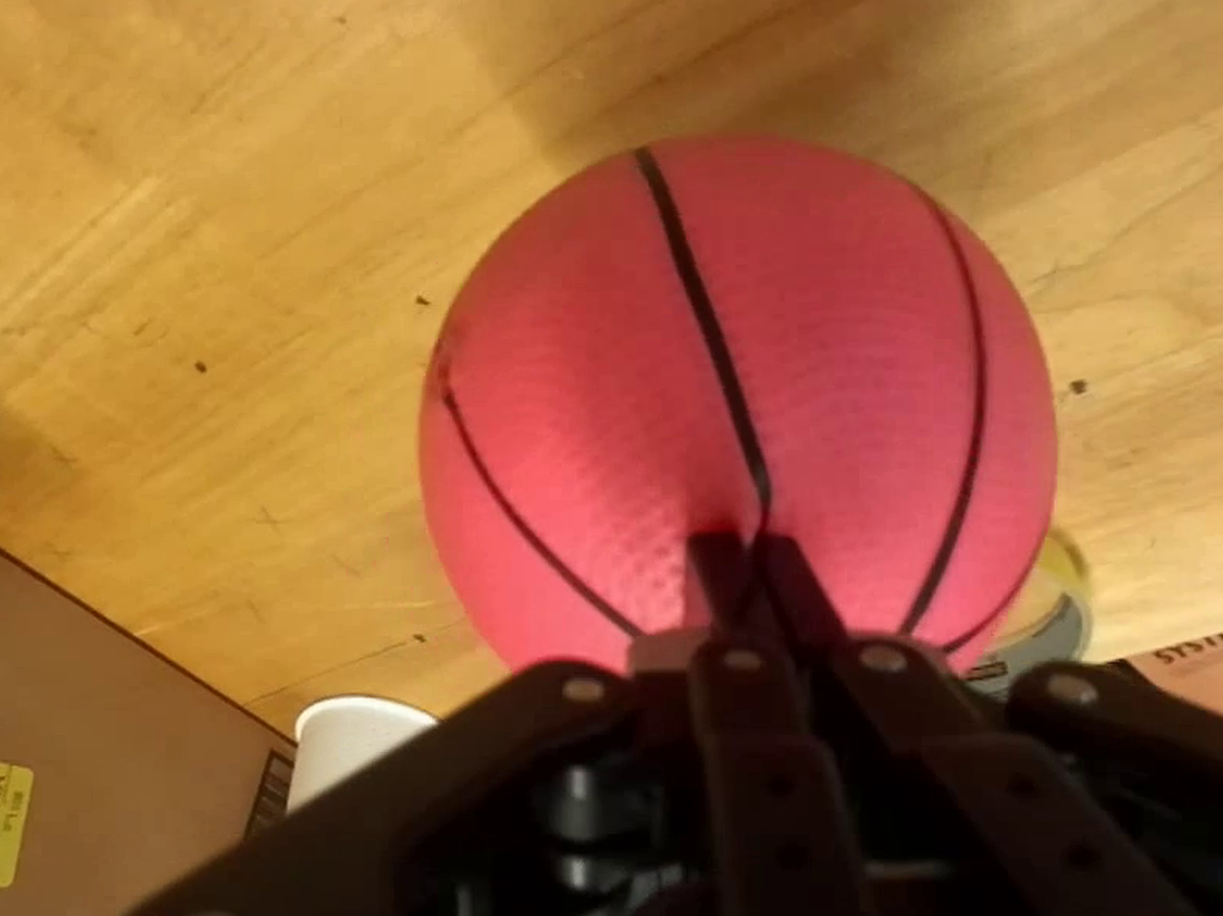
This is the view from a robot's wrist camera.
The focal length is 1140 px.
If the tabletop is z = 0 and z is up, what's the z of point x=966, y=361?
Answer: About 150 mm
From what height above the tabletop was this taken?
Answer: About 286 mm
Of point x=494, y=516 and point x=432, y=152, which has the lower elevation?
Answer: Point x=432, y=152
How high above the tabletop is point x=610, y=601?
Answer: About 184 mm
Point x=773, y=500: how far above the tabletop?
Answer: About 175 mm
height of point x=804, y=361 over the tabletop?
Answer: About 157 mm
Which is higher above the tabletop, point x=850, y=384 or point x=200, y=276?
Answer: Point x=850, y=384
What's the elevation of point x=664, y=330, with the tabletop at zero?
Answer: About 153 mm
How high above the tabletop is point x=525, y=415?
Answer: About 161 mm
